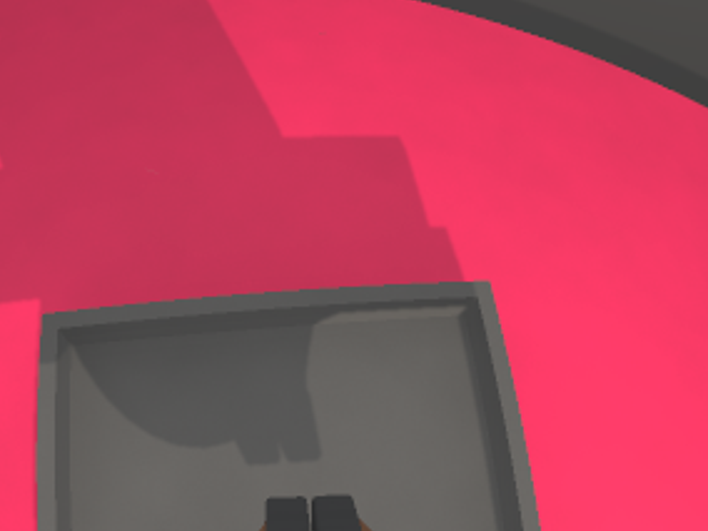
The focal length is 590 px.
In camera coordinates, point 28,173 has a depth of 18.0 cm.
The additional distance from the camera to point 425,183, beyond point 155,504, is 6.6 cm.
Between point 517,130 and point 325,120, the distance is 7.2 cm.
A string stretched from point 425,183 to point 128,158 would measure 9.9 cm.
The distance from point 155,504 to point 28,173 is 12.2 cm.
